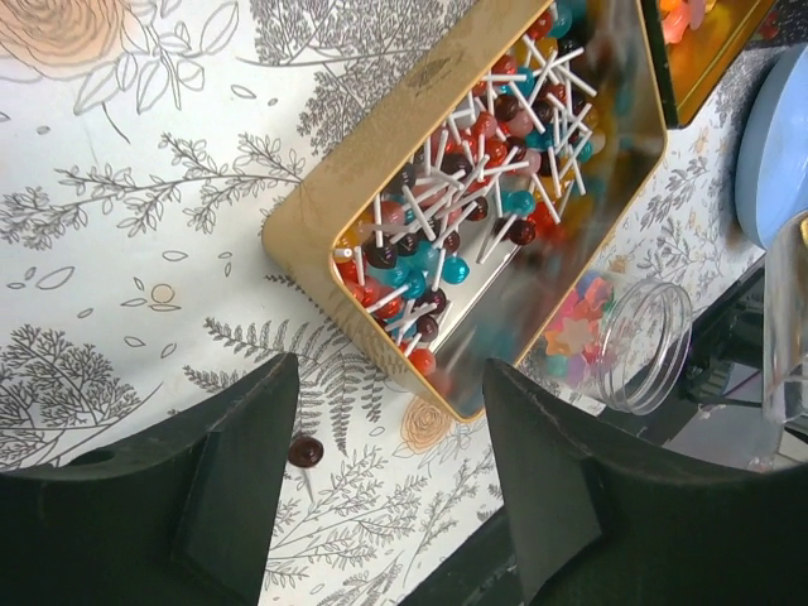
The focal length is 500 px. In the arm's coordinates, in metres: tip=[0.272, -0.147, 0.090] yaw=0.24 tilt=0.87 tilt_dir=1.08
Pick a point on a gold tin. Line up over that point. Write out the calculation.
Gold tin: pixel (500, 316)
Where the gripper would land: (281, 313)
Error right in the image ~ 0.111 m
Error up in the image ~ -0.016 m
Image right, in the arm's axes = (cos(yaw), sin(yaw)) = (cos(0.24), sin(0.24)) = (0.971, 0.238)
Image up, in the arm's axes = (-sin(yaw), cos(yaw)) = (-0.238, 0.971)
Move = error right * image right + error up * image up = 0.111 * (0.971, 0.238) + (-0.016) * (-0.238, 0.971) = (0.112, 0.011) m
Goal = tip + move = (0.272, -0.147) + (0.112, 0.011) = (0.384, -0.136) m
Length of the move = sqrt(0.112**2 + 0.011**2) = 0.113 m
Lined up before the move (within 0.02 m)? 0.113 >= 0.02, so no
